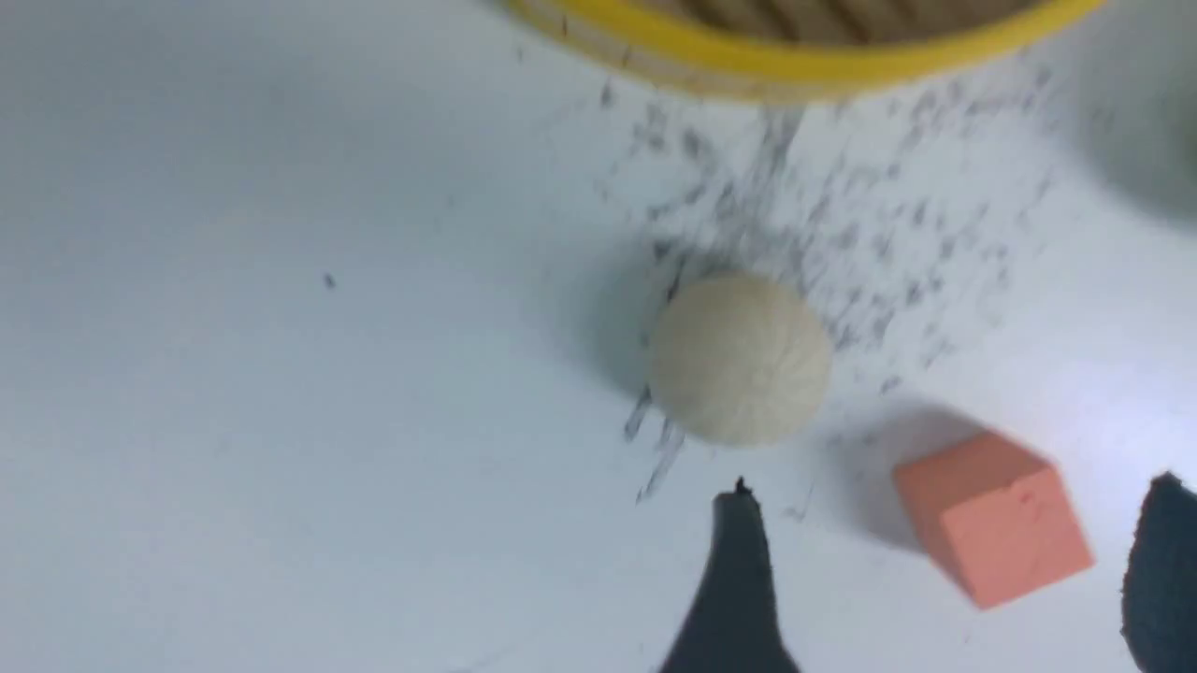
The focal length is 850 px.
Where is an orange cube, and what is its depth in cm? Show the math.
Pixel: (983, 494)
Edges: (962, 443), (1024, 595)
Apparent size = √((1024 - 962)² + (595 - 443)²) = 164 px
Real size ≈ 5.0 cm
Distance from the camera = focal length · real size / apparent size = 850 · 5.0 / 164 = 25.9 cm
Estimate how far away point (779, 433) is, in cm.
25.2
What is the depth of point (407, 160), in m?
0.261
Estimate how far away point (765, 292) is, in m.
0.261
